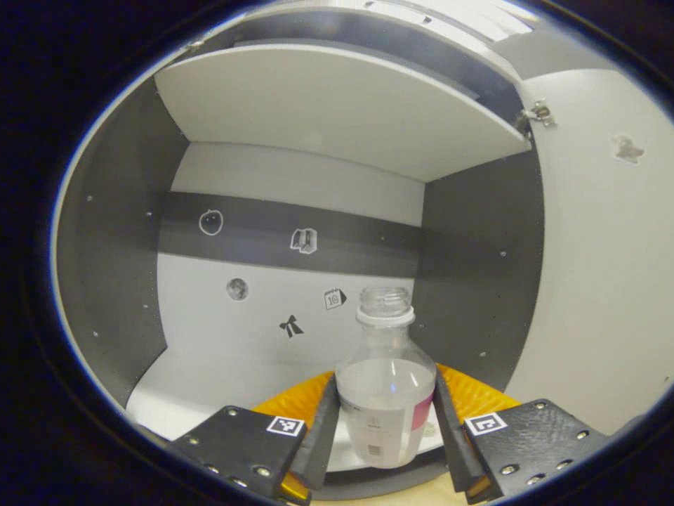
Relative to the camera, pixel (x=494, y=278) sits at a depth of 25 cm.
In this image, the depth of pixel (x=361, y=405) is roughly 9 cm.
The estimated depth of pixel (x=346, y=102) from the camera is 22 cm.
